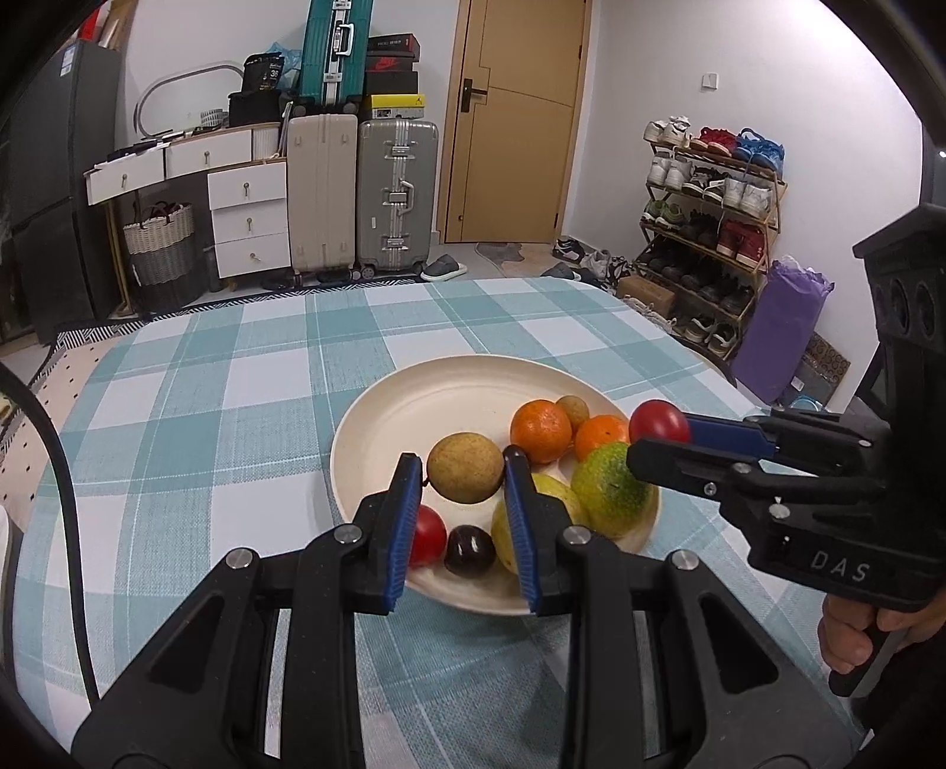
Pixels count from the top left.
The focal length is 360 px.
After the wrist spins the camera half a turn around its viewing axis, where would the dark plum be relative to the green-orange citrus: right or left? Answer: right
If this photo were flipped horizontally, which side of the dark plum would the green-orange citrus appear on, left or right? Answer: left
